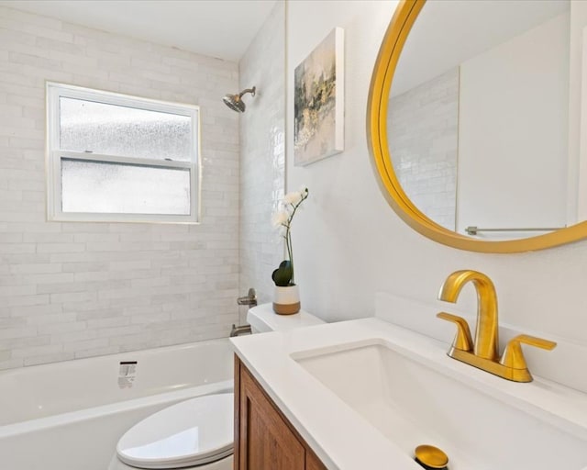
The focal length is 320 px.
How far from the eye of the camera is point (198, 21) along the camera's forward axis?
2.08m

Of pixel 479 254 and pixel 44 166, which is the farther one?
pixel 44 166

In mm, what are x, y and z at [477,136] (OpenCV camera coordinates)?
(430, -230, 750)

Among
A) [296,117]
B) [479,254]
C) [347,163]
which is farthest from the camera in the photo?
[296,117]

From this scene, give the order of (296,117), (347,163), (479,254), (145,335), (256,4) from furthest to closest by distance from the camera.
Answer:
(145,335) > (256,4) > (296,117) > (347,163) > (479,254)

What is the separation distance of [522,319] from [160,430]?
4.42ft

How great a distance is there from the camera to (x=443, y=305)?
2.73 feet

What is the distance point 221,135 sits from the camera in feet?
8.36

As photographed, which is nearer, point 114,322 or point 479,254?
point 479,254

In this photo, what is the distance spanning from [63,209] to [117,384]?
1.22 metres

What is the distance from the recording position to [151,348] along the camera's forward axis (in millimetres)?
2344

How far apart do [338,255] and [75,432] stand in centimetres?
140

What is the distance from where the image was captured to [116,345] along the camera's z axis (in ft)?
7.38

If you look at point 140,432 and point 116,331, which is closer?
point 140,432

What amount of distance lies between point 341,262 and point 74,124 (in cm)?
210

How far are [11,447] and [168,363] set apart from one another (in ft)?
3.31

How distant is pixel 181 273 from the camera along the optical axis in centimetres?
243

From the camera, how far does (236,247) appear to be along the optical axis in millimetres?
2613

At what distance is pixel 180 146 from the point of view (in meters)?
2.50

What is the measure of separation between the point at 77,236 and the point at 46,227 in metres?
0.18

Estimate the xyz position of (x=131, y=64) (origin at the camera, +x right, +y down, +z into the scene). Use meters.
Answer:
(-1.14, -1.20, 2.27)

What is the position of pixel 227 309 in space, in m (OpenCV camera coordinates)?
(-0.53, 0.60, 2.58)

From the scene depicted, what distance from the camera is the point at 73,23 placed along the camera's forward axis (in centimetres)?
210
